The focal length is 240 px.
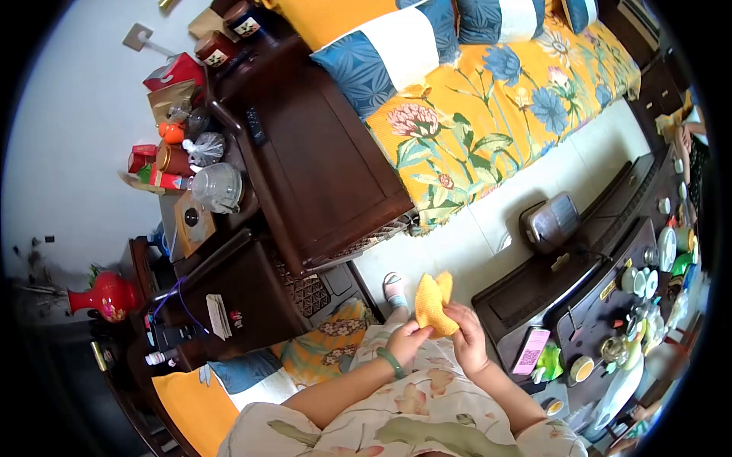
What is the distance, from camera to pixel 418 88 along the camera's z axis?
28.96 inches

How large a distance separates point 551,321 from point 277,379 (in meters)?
1.013

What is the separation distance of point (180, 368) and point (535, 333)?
125.7 centimetres

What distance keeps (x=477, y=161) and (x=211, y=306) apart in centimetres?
98.1

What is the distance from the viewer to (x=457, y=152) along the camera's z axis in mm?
690

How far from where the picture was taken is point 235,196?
0.603m

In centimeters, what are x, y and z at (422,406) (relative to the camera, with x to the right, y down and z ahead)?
(9.3, 27.3, 25.2)

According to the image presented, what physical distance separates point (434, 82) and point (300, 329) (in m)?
0.912

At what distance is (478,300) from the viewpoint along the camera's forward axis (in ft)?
3.031

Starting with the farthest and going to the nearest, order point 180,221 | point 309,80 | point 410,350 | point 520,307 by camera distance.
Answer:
point 180,221 → point 520,307 → point 309,80 → point 410,350

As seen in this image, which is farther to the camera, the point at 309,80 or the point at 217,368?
the point at 217,368

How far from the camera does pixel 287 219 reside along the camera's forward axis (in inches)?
22.70

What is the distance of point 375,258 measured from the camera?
1151 mm

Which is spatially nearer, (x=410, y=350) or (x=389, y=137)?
(x=410, y=350)

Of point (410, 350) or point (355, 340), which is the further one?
point (355, 340)

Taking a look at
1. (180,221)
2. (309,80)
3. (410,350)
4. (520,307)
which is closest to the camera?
(410,350)

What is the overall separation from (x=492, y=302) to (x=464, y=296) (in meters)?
0.227

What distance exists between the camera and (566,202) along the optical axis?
2.434ft

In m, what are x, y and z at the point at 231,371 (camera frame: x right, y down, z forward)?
(-0.498, 0.591, 0.670)

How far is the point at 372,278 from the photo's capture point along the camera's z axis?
1.125 m

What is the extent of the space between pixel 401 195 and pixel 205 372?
3.193ft

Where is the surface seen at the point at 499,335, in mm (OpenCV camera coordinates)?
(432, 355, 563)

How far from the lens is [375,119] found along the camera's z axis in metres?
0.771
